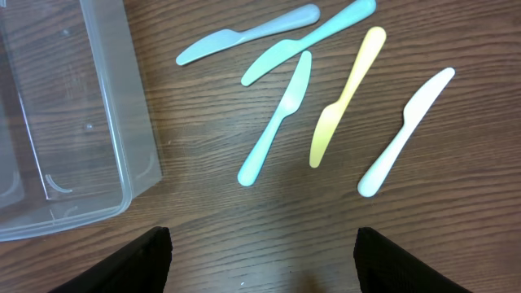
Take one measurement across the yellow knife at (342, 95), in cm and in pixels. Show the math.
Real size ~ 16.7 cm
Endpoints: (309, 159), (379, 27)
Size in the image = sqrt((379 - 309)**2 + (159 - 27)**2) = 149 px
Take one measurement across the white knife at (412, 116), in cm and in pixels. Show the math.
Real size ~ 16.9 cm
Endpoints: (361, 194), (443, 70)
Size in the image = sqrt((443 - 361)**2 + (194 - 70)**2) = 149 px
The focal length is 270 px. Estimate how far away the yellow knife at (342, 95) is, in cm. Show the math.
Distance = focal length * real size / size in the image = 270 * 16.7 / 149 = 30.3 cm
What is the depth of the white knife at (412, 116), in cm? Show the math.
Distance = focal length * real size / size in the image = 270 * 16.9 / 149 = 30.6 cm
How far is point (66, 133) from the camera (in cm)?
33.4
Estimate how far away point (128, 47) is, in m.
0.304
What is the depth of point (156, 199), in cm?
33.3
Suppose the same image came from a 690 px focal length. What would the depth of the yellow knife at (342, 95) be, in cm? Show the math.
Distance = focal length * real size / size in the image = 690 * 16.7 / 149 = 77.3 cm
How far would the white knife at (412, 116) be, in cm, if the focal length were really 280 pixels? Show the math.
Distance = focal length * real size / size in the image = 280 * 16.9 / 149 = 31.8 cm
